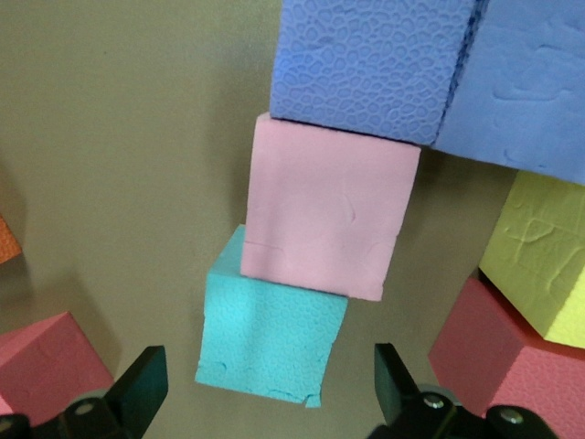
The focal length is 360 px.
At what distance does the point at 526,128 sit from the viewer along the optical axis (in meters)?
0.118

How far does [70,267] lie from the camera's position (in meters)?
0.217

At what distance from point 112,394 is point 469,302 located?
0.174 m

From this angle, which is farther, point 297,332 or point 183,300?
point 183,300

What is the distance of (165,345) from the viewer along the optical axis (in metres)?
0.232

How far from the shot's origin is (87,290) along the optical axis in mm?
222

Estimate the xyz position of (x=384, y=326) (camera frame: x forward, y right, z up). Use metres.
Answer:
(0.215, 0.055, -0.065)

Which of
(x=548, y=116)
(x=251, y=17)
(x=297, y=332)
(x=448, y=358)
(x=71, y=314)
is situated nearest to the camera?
(x=548, y=116)

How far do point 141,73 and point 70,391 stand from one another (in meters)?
0.190

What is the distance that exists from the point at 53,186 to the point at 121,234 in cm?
4.6

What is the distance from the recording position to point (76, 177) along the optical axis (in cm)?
19.8

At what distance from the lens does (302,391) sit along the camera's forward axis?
15.5 cm

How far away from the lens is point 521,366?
0.494ft

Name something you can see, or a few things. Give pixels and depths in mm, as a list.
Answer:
- blue block (271, 344): 148 mm
- purple block (374, 59): 112 mm
- yellow block (538, 262): 153 mm
- pink block (325, 214): 130 mm

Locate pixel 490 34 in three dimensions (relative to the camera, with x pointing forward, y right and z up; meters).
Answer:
(0.110, 0.061, 0.058)

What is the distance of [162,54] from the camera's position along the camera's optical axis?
0.174 meters

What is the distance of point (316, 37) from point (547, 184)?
120 mm

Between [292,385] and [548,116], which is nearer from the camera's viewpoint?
[548,116]
